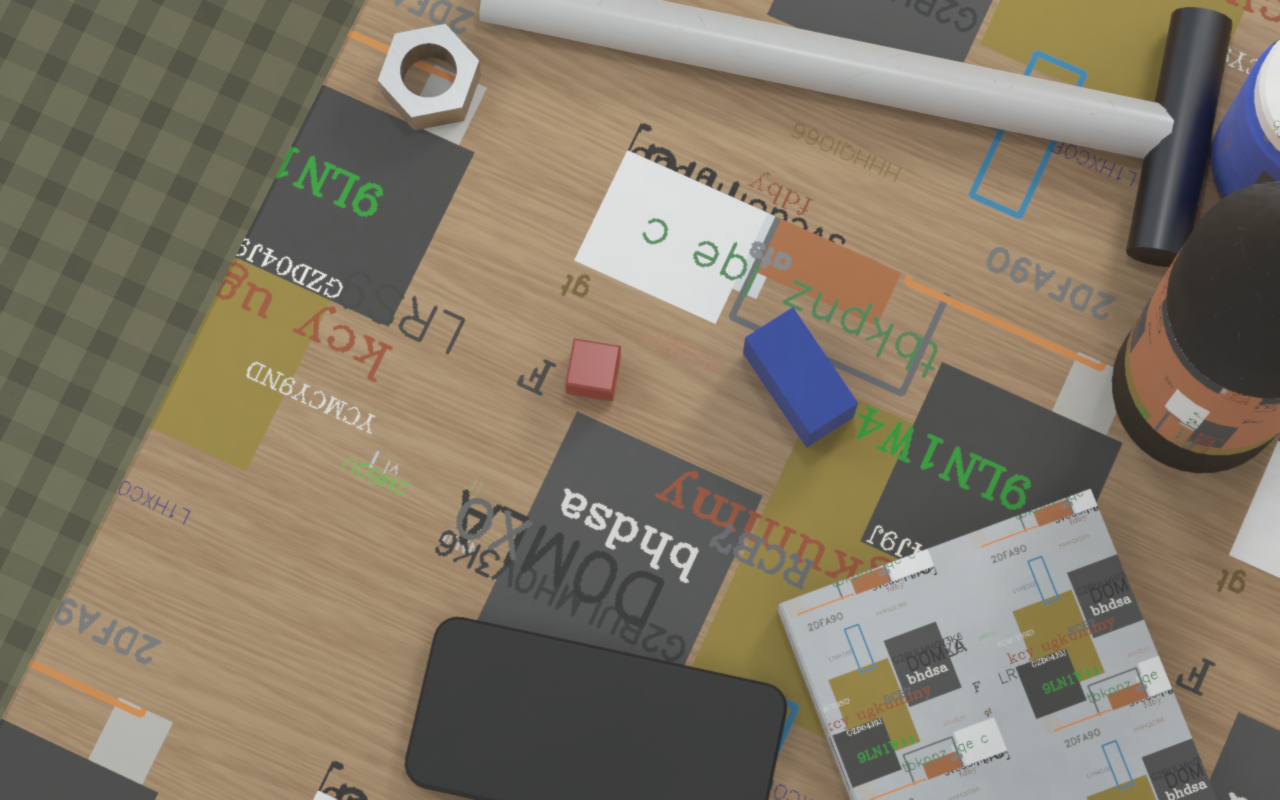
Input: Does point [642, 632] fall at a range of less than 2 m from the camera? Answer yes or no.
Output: yes
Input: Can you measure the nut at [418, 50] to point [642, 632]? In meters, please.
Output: My estimate is 0.27 m.
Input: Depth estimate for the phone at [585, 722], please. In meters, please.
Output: Around 1.38 m.
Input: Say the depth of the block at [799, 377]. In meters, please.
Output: 1.39 m or so.
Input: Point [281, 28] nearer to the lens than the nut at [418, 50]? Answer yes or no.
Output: no
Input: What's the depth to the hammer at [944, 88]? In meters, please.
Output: Estimated at 1.42 m.
